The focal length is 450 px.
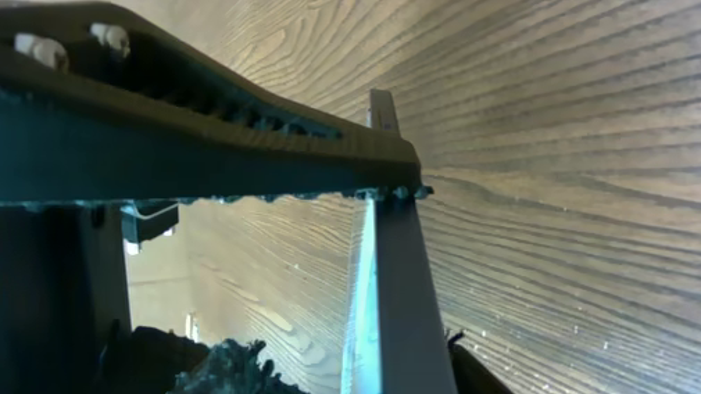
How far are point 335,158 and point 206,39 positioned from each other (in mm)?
623

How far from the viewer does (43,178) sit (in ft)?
0.185

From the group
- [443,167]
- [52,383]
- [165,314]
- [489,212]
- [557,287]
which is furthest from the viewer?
[165,314]

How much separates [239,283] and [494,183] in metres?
0.446

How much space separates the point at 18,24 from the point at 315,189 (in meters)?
0.049

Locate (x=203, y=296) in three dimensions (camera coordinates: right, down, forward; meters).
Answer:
(-0.254, 0.171, 0.776)

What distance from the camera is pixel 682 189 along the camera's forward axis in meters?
0.150

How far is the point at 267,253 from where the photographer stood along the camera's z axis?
49.2 cm

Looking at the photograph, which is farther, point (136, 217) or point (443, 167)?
point (443, 167)

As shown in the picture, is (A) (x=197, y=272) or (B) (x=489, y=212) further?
(A) (x=197, y=272)

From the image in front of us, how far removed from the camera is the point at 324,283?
1.245ft

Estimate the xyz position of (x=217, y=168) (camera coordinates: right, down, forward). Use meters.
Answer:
(-0.019, -0.004, 0.064)

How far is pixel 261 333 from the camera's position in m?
0.529

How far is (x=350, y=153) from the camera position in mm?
77

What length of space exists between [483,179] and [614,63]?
0.077m

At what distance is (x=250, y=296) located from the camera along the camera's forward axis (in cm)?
55.4

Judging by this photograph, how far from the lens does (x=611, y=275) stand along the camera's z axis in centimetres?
17.3

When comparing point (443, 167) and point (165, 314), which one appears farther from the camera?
point (165, 314)

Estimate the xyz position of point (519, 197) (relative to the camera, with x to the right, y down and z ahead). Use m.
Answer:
(0.078, 0.000, 0.206)

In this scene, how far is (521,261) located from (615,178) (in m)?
0.058

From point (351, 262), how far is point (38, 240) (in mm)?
252

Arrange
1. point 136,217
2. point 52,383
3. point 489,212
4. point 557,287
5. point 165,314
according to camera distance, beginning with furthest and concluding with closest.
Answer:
1. point 165,314
2. point 489,212
3. point 557,287
4. point 136,217
5. point 52,383

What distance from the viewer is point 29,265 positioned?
0.095 meters
